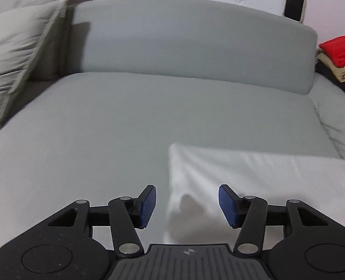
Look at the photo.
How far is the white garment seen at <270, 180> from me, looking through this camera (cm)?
around 29.2 cm
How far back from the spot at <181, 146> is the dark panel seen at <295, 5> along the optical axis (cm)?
around 16.8 cm
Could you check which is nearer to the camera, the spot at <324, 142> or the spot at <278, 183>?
the spot at <278, 183>
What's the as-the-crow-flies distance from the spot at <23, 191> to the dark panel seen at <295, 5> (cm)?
around 90.7 cm
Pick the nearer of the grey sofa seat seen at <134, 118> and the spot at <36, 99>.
the grey sofa seat seen at <134, 118>
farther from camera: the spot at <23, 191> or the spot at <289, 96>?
the spot at <289, 96>
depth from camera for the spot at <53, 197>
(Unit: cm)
around 25.4 cm
